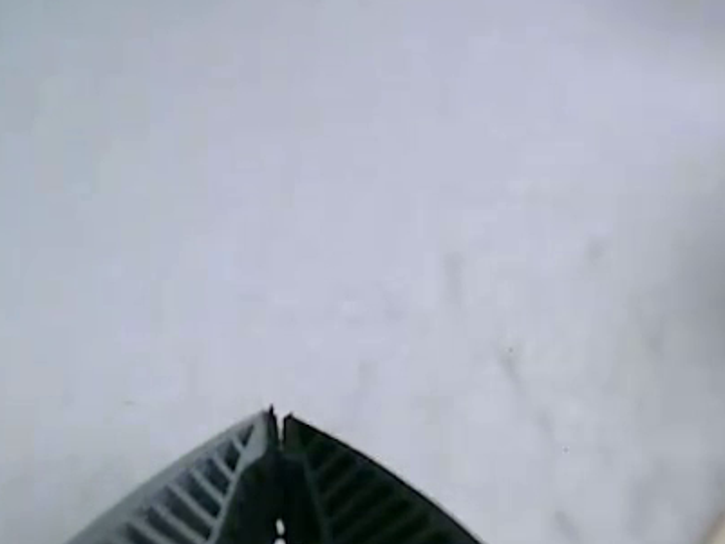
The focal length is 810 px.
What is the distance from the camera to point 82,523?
0.243 metres

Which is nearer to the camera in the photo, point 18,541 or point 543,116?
point 18,541

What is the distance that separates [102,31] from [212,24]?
2.49 inches

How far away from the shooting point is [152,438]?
0.843ft

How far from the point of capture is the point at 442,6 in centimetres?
36.5

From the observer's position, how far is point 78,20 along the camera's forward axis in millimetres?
426

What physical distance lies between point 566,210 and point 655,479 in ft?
0.319

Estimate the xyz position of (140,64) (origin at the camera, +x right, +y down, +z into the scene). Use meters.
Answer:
(-0.107, -0.100, 0.389)

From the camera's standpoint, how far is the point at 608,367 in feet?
0.784

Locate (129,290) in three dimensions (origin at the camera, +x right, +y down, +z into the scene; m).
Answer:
(-0.086, 0.007, 0.299)

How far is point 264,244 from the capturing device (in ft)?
0.979

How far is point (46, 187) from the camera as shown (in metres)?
0.346

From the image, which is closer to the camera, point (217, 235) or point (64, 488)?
point (64, 488)

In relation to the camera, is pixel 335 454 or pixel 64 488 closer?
pixel 335 454

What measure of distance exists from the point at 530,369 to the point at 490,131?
0.105 m

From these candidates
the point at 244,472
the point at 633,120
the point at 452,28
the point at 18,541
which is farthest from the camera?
the point at 452,28

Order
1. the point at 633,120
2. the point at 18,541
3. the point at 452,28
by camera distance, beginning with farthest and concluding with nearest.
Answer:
the point at 452,28
the point at 633,120
the point at 18,541

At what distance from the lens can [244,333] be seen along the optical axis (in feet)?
0.901

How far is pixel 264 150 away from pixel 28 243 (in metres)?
0.103

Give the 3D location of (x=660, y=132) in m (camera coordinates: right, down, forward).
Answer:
(0.103, -0.048, 0.290)

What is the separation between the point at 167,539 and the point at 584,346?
0.171 m

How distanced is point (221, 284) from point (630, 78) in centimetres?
16.9

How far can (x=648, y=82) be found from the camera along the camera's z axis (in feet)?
1.006
